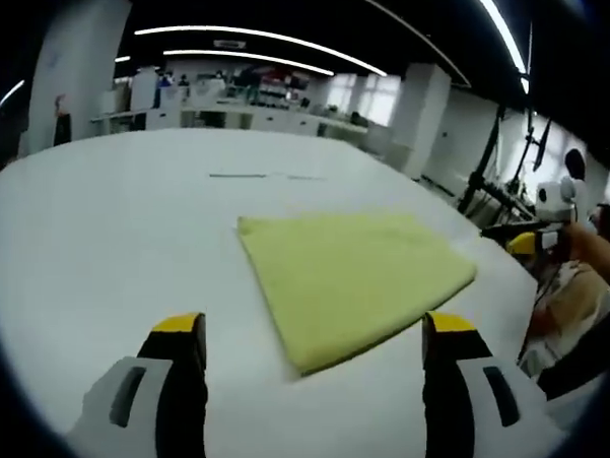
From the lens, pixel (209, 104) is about 1.9 metres away.
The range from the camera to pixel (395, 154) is 3.9 metres.
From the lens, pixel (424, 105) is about 3.3 metres away.
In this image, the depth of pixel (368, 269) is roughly 0.3 metres.
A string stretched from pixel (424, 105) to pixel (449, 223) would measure 4.2 metres.
